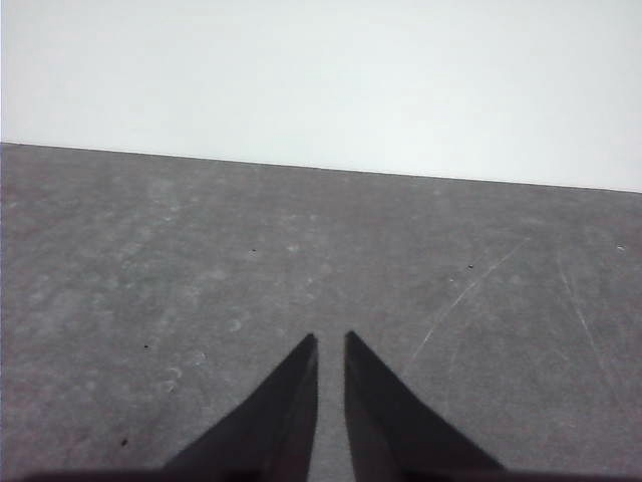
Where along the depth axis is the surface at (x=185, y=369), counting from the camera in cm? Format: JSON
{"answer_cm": 30.9}
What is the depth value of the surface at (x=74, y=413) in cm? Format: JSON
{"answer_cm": 27.0}
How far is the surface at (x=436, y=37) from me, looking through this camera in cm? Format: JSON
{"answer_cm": 60.9}
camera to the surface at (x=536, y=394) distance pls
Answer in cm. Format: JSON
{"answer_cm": 31.2}
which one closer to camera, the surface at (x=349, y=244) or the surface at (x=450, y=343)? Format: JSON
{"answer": "surface at (x=450, y=343)"}
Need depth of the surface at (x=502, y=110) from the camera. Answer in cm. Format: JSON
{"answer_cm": 64.7}
